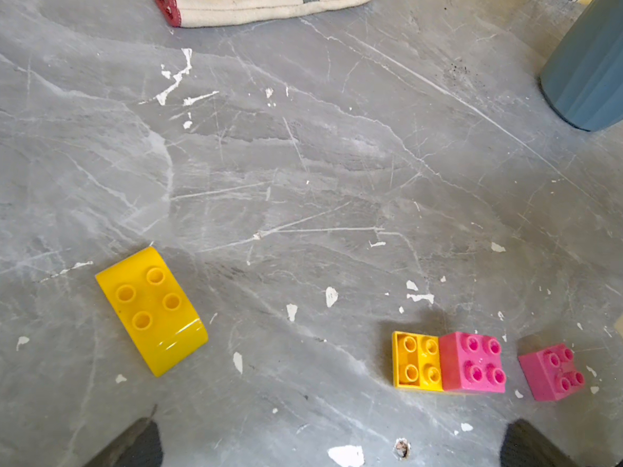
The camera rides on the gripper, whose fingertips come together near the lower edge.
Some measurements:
[request] What's the forward offset of the pink brick near (x=469, y=352) from the fingertips along the tool axis?
(A) 4 in (B) 8 in
[reply] A
[request] How far forward, along the gripper's axis, is the yellow oblong studded plastic brick near (x=159, y=317) from the tips of the jaws?
(A) 3 in (B) 6 in
[reply] A
[request] Work out how far left or right the yellow oblong studded plastic brick near (x=159, y=317) is from the claw.
(A) 3 in to the right (B) 3 in to the left
[reply] B
